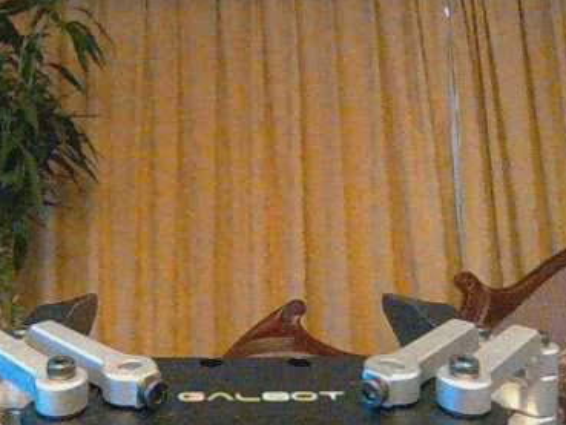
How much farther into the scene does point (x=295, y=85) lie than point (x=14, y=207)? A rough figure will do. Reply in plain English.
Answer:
0.7 m behind.
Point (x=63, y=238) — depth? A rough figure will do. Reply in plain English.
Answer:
That's 2.5 m.
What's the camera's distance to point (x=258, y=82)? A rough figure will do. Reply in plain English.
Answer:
Its depth is about 2.6 m.
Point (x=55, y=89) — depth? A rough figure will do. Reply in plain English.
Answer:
Around 2.6 m.
